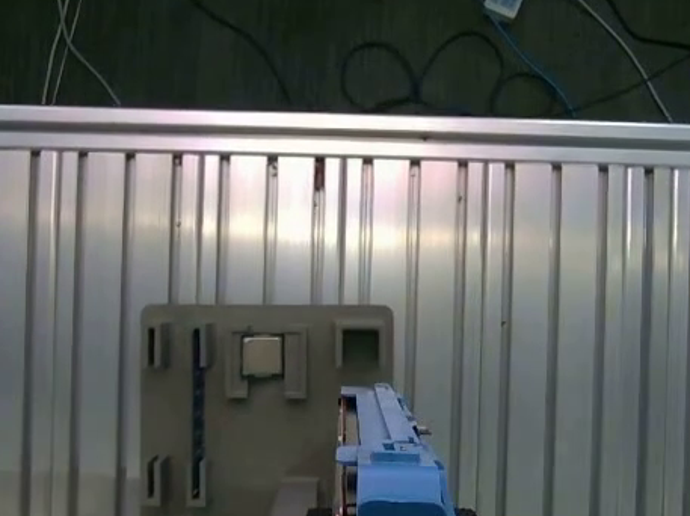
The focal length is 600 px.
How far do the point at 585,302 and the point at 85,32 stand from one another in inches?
51.96

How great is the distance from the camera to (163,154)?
0.51 metres

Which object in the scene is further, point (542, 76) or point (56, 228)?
point (542, 76)

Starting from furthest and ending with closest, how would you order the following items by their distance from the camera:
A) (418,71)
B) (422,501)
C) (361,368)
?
1. (418,71)
2. (361,368)
3. (422,501)

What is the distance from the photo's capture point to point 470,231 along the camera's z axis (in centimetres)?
50.7

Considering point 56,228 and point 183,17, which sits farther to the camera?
point 183,17

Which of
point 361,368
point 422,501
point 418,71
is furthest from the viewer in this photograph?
point 418,71

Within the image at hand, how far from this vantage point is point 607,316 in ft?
1.64

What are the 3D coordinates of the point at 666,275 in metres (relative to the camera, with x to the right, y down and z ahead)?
(0.273, 0.015, 0.504)

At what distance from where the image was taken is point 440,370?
49.6cm

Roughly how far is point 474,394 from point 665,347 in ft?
0.55

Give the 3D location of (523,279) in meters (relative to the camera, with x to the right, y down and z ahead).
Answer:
(0.150, 0.019, 0.503)

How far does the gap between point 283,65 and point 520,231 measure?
100.9 centimetres

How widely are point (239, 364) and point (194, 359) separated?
36 millimetres

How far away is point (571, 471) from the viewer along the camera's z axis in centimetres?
48.8

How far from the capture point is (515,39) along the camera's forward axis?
1.39 meters

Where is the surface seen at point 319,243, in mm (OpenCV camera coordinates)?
(-21, -11, 506)

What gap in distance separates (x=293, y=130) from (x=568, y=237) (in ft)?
0.82

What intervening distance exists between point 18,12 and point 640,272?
1464mm

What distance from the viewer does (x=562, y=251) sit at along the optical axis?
0.51 m

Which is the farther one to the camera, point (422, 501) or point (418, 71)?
point (418, 71)

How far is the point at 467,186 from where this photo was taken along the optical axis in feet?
1.68

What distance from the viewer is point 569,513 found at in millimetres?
485
